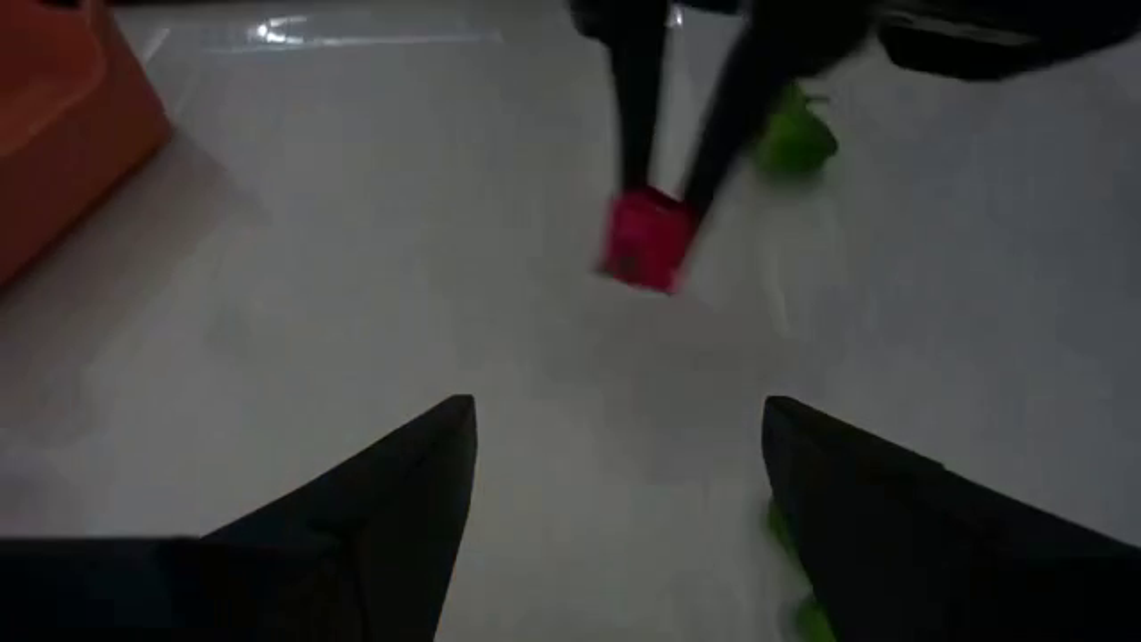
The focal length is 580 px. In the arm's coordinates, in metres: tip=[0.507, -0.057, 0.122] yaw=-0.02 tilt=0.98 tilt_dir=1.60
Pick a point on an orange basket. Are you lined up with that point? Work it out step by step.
Orange basket: at (84, 125)
Going straight down, the gripper lands at: (625, 572)
Gap right in the image ~ -0.259 m
Gap up in the image ~ 0.198 m
Image right, in the arm's axes = (cos(yaw), sin(yaw)) = (cos(-0.02), sin(-0.02)) = (1.000, -0.020)
Image up, in the arm's axes = (-sin(yaw), cos(yaw)) = (0.020, 1.000)
Move = gap right * image right + gap up * image up = -0.259 * (1.000, -0.020) + 0.198 * (0.020, 1.000) = (-0.255, 0.203) m
Goal = tip + move = (0.507, -0.057) + (-0.255, 0.203) = (0.252, 0.146) m
Distance to move = sqrt((-0.255)**2 + 0.203**2) = 0.326 m
Lined up (within 0.02 m)? 0.326 >= 0.02, so no
